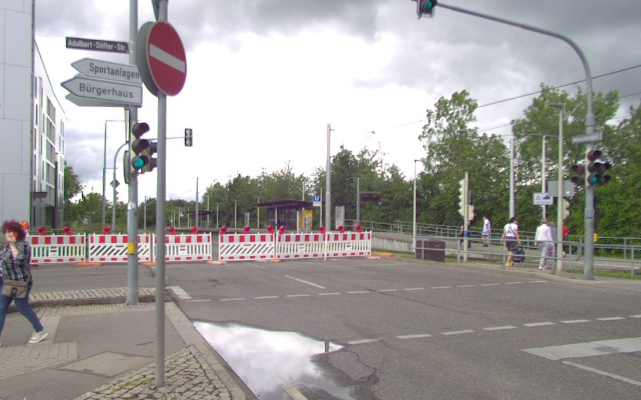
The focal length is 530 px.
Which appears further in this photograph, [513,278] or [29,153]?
[29,153]

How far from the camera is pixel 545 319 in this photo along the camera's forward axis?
839cm

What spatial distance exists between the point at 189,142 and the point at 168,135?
2479 cm

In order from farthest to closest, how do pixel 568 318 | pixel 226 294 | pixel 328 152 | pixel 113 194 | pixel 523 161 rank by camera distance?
pixel 523 161 → pixel 328 152 → pixel 113 194 → pixel 226 294 → pixel 568 318

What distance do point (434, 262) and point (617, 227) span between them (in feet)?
57.3

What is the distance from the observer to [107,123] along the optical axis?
33713 mm

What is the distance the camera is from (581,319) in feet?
27.4

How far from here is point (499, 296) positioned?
11115 mm

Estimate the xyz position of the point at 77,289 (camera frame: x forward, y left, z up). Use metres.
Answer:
(11.73, 5.70, -2.04)

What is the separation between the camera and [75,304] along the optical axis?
29.0ft

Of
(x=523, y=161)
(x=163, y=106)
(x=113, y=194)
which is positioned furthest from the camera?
(x=523, y=161)

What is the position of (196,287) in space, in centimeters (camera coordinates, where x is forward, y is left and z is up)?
(1256, 304, -208)

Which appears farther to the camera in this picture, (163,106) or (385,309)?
(385,309)

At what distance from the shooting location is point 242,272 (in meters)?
16.3

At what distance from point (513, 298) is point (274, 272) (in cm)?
773

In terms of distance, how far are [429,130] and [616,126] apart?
49.9 feet

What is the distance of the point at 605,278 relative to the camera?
606 inches

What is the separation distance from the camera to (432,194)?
46.7m

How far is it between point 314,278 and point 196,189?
51.4 metres

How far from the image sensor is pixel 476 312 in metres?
8.98

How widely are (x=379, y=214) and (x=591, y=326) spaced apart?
154 ft

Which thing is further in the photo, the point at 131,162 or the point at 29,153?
the point at 29,153

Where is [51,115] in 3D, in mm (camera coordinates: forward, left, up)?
(68436, 36470, 11127)
